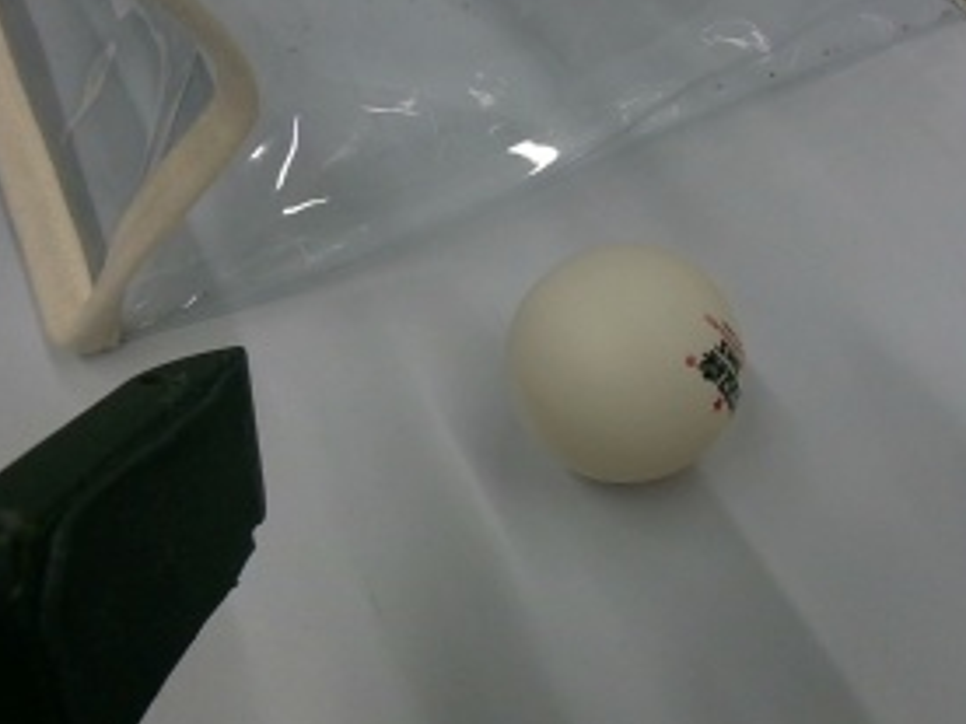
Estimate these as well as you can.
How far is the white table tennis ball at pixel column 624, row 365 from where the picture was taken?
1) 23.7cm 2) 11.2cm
2
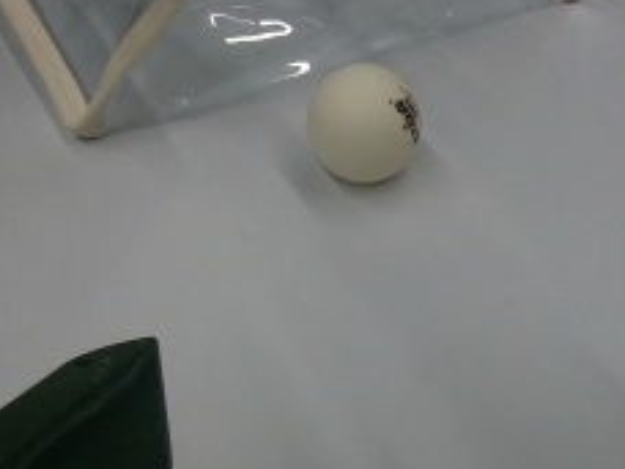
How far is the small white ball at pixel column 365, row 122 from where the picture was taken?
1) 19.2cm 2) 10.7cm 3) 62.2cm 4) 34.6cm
1
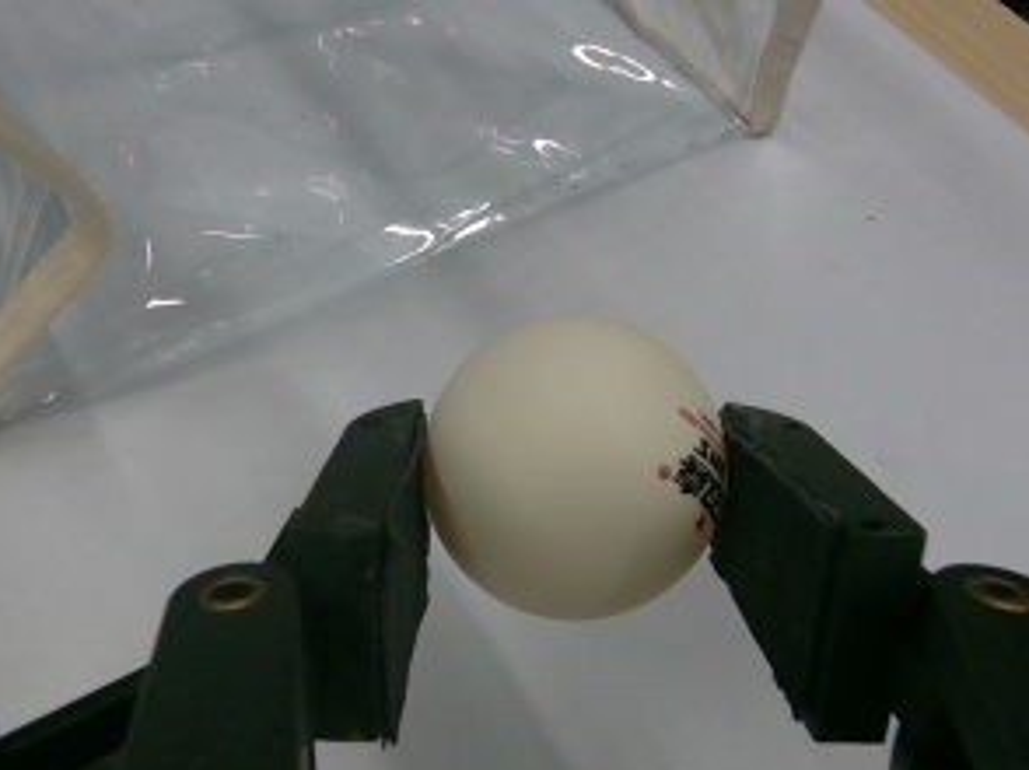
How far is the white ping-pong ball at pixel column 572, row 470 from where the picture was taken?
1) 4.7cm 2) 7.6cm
2
